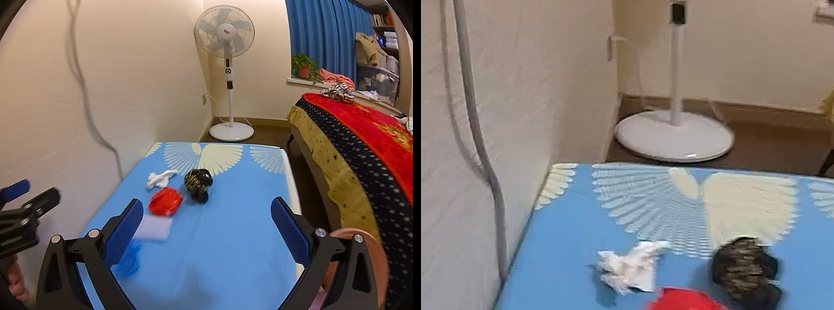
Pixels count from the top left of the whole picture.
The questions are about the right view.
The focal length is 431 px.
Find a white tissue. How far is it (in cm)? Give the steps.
Position in the image: (631, 266)
Endpoints: (633, 247), (634, 292)
Apparent span = √((634 − 633)² + (292 − 247)²) = 45 px
Actual span ≈ 4.4 cm
Depth = focal length × actual span ÷ apparent span = 431 × 4.4 ÷ 45 = 42.1 cm
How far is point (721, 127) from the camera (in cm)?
140.3
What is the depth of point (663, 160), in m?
1.283
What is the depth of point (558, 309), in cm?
38.4
